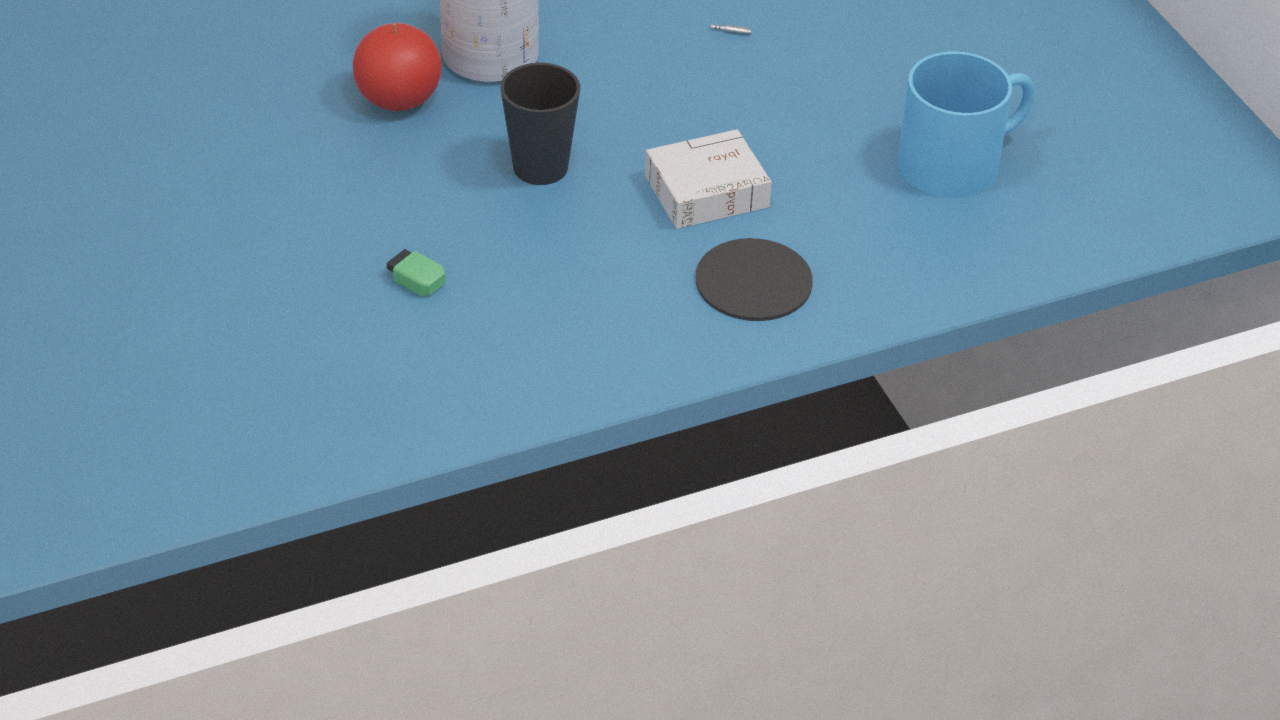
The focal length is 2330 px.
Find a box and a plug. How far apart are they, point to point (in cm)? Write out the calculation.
Box: pixel (707, 178), depth ~ 190.8 cm
Plug: pixel (417, 272), depth ~ 183.7 cm
Gap in the image plane ~ 24.4 cm
Depth gap = 190.8 - 183.7 = 7.1 cm
Straight-line distance = sqrt(gap in the image plane**2 + depth gap**2) = sqrt(24.4**2 + 7.1**2) = 25.4 cm
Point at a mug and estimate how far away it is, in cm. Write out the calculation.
Position in the image: (957, 139)
Edge pixels: (927, 192), (984, 57)
Size in pixels = sqrt((984 - 927)**2 + (192 - 57)**2) = 147 px
Physical size ~ 12.2 cm
Depth = focal length * physical size / size in pixels = 2330 * 12.2 / 147 = 193.4 cm
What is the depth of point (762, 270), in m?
1.87
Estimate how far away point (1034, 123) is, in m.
2.02
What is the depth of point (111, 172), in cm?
193.8
